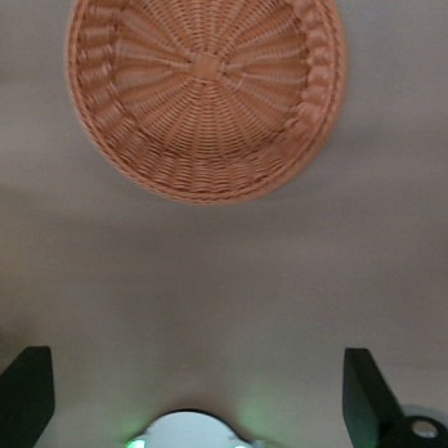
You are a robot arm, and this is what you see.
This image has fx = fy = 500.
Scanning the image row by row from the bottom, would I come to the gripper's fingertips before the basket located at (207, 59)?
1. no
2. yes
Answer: 2
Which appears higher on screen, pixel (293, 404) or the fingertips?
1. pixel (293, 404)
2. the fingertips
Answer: 2
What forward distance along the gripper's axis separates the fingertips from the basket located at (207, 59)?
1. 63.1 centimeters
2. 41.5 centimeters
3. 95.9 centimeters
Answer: 2
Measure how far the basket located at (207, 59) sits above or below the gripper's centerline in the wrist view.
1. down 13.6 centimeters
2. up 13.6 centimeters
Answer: 2
